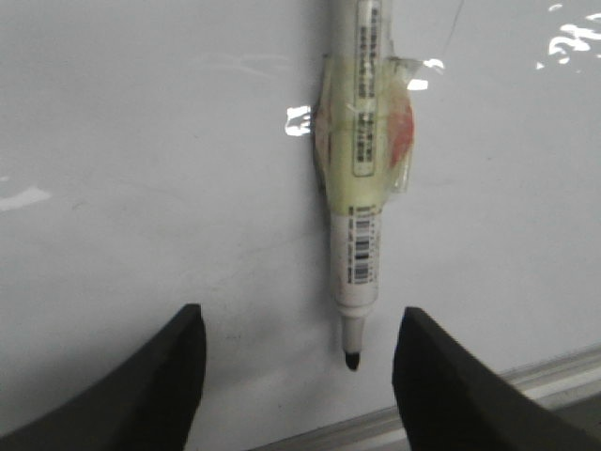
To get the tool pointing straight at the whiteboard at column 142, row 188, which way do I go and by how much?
left by 4.9 centimeters; up by 2.6 centimeters
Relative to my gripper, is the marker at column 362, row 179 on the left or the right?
right
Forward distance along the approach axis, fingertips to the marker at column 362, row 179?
about 2.1 centimeters
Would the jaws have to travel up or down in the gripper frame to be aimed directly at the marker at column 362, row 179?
up
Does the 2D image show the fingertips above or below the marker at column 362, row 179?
below
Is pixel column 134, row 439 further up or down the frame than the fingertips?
down
